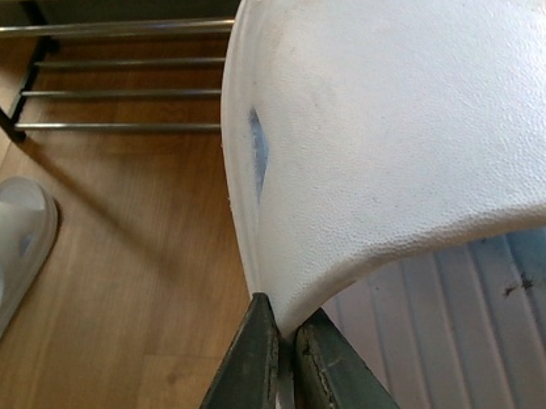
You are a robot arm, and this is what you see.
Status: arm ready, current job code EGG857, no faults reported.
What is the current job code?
The current job code is EGG857.
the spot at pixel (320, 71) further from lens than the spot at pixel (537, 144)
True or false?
True.
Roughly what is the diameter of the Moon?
About 3,474 kilometres
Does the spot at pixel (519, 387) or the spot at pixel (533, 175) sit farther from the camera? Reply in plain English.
The spot at pixel (519, 387) is the farther one.
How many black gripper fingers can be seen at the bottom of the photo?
There are two black gripper fingers.
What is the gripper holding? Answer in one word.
Sandal
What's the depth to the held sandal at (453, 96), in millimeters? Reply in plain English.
80 mm, roughly.
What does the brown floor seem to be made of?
The floor seems to be made of wood or a wood-look laminate.
